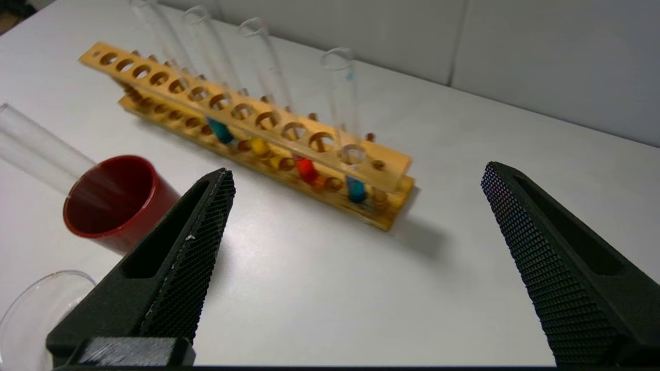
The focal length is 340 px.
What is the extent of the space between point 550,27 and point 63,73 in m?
0.682

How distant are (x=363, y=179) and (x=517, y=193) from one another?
16.9cm

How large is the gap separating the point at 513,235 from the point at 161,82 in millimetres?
385

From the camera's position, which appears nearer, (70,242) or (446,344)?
(446,344)

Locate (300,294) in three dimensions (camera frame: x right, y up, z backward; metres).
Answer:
(-0.029, -0.097, -0.311)

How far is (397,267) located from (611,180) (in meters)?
0.236

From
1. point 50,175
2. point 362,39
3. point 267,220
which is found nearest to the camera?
point 50,175

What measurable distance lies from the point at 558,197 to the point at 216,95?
35.7 centimetres

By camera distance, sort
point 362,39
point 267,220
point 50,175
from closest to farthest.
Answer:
point 50,175, point 267,220, point 362,39

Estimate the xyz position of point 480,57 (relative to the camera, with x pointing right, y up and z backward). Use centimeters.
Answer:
(16.5, 14.8, -37.4)

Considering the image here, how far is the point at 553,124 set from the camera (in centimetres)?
37.9

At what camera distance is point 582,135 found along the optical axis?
367mm

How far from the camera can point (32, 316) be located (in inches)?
12.63

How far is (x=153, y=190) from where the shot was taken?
10.99 inches

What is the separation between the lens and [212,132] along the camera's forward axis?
42.0cm

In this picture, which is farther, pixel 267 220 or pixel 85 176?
pixel 267 220

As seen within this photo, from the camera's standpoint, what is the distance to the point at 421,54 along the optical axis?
16.19 inches

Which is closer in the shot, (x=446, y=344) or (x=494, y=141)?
(x=446, y=344)

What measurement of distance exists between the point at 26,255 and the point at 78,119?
0.208 m

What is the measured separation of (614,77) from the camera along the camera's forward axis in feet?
1.044

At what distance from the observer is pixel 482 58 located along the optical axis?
1.222 ft

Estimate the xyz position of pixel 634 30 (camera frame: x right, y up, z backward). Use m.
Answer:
(0.256, 0.135, -0.283)

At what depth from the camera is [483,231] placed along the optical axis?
0.323 meters
